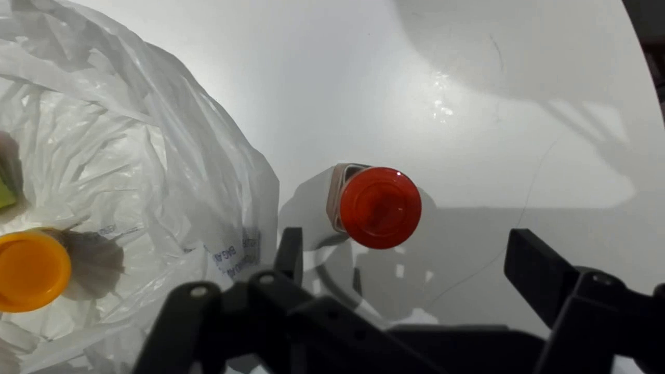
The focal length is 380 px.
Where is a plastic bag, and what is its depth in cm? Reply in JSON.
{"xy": [139, 169], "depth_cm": 28.9}
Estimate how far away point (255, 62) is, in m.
0.30
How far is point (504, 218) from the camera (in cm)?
32.0
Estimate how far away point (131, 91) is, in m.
0.26
